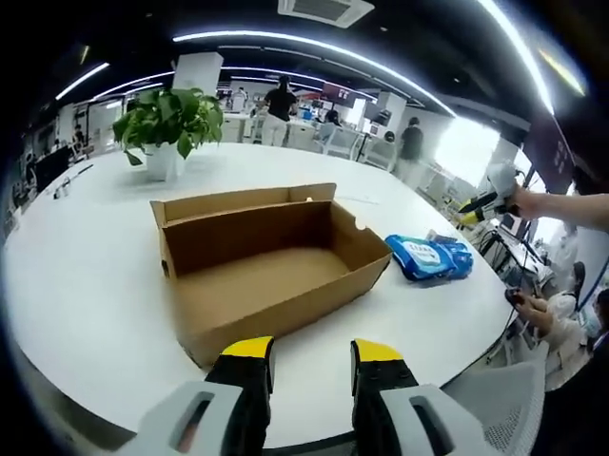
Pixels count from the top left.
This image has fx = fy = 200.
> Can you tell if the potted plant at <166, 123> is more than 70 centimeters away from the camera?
No
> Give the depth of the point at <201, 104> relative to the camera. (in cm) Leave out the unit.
39.6
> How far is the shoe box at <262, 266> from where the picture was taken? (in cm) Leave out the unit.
31.3
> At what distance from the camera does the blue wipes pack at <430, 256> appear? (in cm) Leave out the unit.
39.7
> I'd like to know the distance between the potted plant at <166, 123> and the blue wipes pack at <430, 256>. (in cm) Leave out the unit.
71.5
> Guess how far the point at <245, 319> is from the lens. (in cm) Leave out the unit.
15.4
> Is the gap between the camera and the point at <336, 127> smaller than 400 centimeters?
Yes
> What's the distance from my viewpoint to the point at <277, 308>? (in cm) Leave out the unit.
17.4
